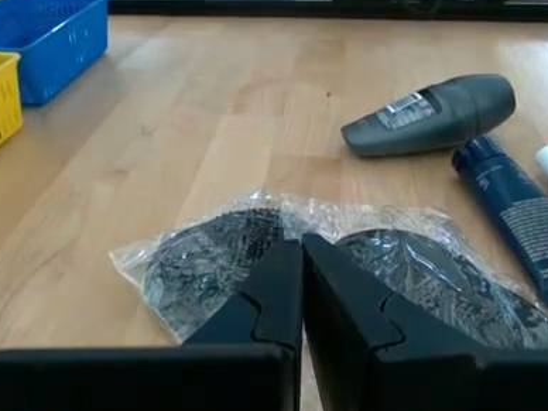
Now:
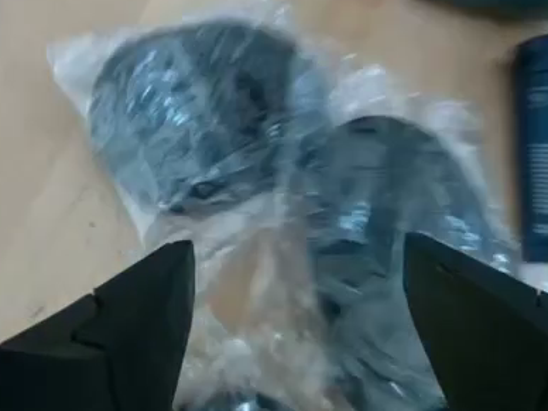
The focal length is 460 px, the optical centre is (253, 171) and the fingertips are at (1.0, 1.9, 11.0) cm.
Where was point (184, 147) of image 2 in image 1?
[213, 288]
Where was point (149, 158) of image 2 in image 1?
[188, 301]
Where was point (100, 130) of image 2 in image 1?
[153, 292]
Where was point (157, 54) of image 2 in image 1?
[185, 240]
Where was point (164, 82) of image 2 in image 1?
[192, 254]
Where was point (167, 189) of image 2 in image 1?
[201, 315]
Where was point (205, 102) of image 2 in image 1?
[224, 257]
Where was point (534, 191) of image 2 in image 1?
[523, 246]
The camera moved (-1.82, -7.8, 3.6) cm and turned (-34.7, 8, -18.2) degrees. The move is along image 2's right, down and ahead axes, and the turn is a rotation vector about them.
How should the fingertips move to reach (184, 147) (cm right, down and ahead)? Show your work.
In image 1: (213, 288)
Lens distortion: small
Without the rotation = (213, 288) rotated by (34.7, -8, 18.2) degrees = (153, -28)
Disparity in y = -28 - 147 = -175 px
Pixels from centre = -28 - 171 = -199 px
Depth = (focal length × move down - pixels from centre × move ahead) / disparity = (460 × (-7.8) - (-199) × 3.6) / (-175) = (-3588 - (-716.4)) / (-175) = -2871.6 / (-175) = 16.4 cm
Right of the camera = (x - centre x) × depth / focal length = (184 - 253) × 16.4 / 460 = -2.5 cm
Down from the camera = (y - centre y) × depth / focal length = (147 - 171) × 16.4 / 460 = -0.9 cm
From the fingertips = (right, down, depth) - fingertips = (-2.5, -0.9, 16.4) - (1.0, 1.9, 11.0) = (-3.5, -2.8, 5.4) cm
Between the fingers? no
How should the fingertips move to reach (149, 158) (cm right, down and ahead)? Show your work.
In image 1: (188, 301)
Lens distortion: small
Without the rotation = (188, 301) rotated by (34.7, -8, 18.2) degrees = (123, -24)
Disparity in y = -24 - 158 = -182 px
Pixels from centre = -24 - 171 = -195 px
Depth = (focal length × move down - pixels from centre × move ahead) / disparity = (460 × (-7.8) - (-195) × 3.6) / (-182) = (-3588 - (-702)) / (-182) = -2886 / (-182) = 15.9 cm
Right of the camera = (x - centre x) × depth / focal length = (149 - 253) × 15.9 / 460 = -3.6 cm
Down from the camera = (y - centre y) × depth / focal length = (158 - 171) × 15.9 / 460 = -0.4 cm
From the fingertips = (right, down, depth) - fingertips = (-3.6, -0.4, 15.9) - (1.0, 1.9, 11.0) = (-4.6, -2.3, 4.9) cm
Between the fingers? no
